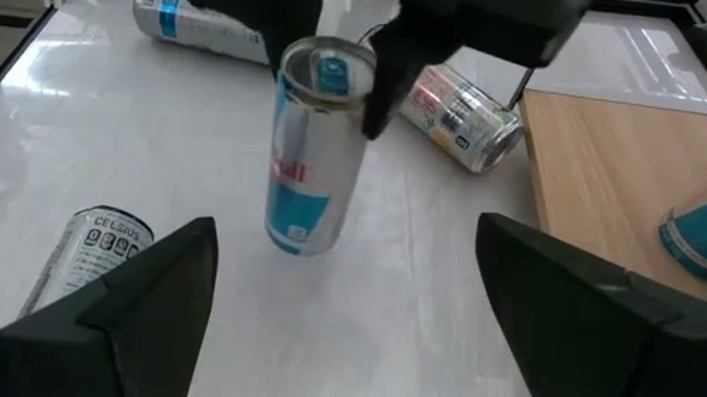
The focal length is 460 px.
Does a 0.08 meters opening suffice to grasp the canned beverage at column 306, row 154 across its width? Yes.
